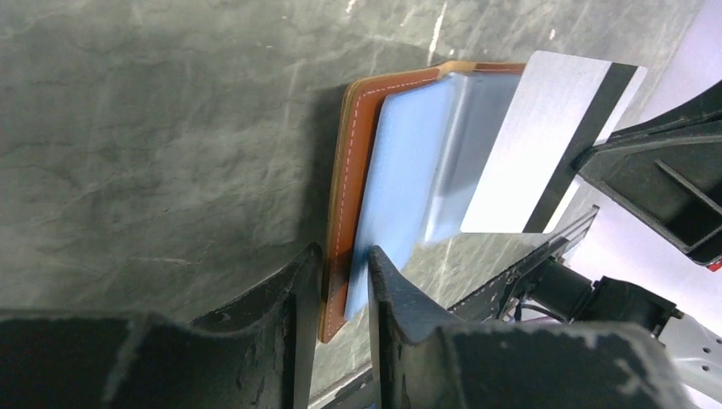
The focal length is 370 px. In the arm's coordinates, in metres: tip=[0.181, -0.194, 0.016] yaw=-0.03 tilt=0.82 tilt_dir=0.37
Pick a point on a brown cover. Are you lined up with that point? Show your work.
Brown cover: at (356, 162)
Spot straight below the gripper: (344, 249)
Error right in the picture ~ 0.001 m
Error up in the picture ~ 0.042 m
Picture right, in the arm's axes = (cos(yaw), sin(yaw)) = (cos(-0.03), sin(-0.03)) = (1.000, -0.030)
Picture up, in the arm's axes = (-sin(yaw), cos(yaw)) = (0.030, 1.000)
Move = error right * picture right + error up * picture up = 0.001 * (1.000, -0.030) + 0.042 * (0.030, 1.000) = (0.002, 0.042) m
Goal = tip + move = (0.181, -0.194) + (0.002, 0.042) = (0.183, -0.152) m
Distance to move = sqrt(0.002**2 + 0.042**2) = 0.042 m
Lined up (within 0.02 m)? 0.042 >= 0.02, so no
